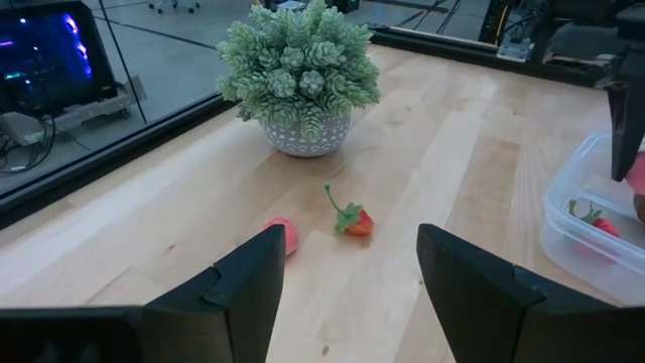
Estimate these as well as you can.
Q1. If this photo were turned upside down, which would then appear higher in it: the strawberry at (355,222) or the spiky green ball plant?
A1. The strawberry.

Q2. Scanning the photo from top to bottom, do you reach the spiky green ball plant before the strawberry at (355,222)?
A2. Yes.

